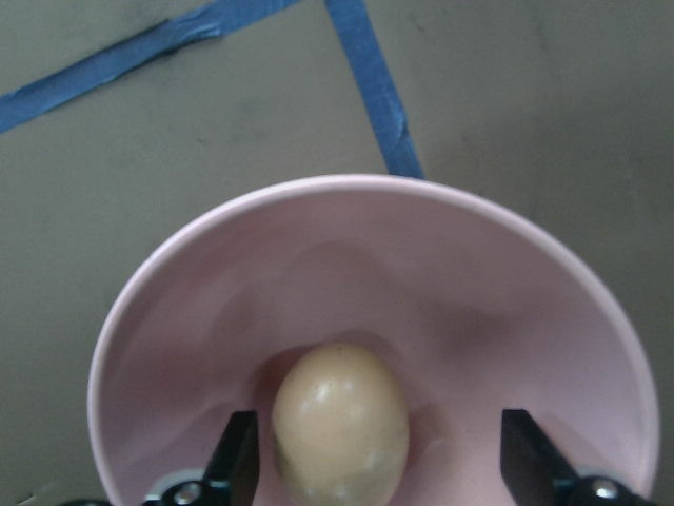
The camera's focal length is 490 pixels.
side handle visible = False
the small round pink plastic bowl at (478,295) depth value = 143mm
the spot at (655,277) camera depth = 153mm
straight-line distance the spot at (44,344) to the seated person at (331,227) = Seated person not visible
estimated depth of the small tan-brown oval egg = 133mm
